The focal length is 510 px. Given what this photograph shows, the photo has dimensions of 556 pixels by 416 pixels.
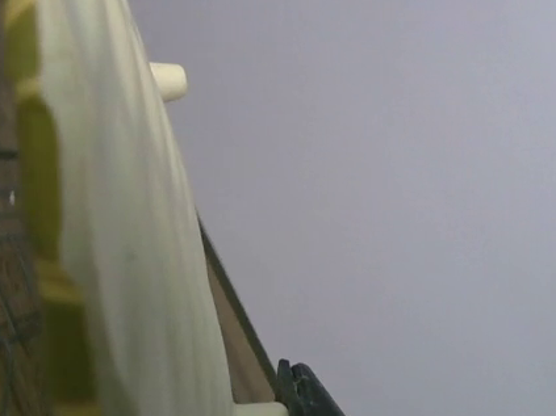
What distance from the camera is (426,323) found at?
0.512 meters

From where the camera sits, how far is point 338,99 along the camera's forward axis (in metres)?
0.532

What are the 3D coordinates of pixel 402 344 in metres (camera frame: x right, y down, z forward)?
(0.124, 0.137, 0.524)

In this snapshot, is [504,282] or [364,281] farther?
[364,281]

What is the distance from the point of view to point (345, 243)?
21.30 inches

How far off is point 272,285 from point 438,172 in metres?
0.215

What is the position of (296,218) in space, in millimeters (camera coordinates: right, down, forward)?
(19, 12, 562)

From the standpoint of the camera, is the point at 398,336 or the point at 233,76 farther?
the point at 233,76

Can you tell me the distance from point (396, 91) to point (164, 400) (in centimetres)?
49.2

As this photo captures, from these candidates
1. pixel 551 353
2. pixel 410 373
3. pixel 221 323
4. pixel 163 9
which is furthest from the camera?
pixel 163 9

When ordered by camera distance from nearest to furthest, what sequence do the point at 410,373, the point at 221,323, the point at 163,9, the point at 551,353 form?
the point at 551,353 < the point at 410,373 < the point at 221,323 < the point at 163,9

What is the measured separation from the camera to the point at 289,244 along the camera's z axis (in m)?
0.568

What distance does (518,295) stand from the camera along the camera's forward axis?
47.6 centimetres

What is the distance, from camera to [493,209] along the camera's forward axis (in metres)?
0.479

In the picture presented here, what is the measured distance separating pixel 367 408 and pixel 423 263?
0.168 meters

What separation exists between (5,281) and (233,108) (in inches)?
12.36

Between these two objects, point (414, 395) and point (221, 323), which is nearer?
point (414, 395)

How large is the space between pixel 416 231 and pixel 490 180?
8.1 centimetres

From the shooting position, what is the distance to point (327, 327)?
556 mm

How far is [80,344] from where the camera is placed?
4.0 cm

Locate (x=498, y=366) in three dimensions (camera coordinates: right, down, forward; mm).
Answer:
(202, 147, 488)

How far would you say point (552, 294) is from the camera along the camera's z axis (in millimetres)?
465

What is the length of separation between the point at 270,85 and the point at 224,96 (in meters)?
0.059
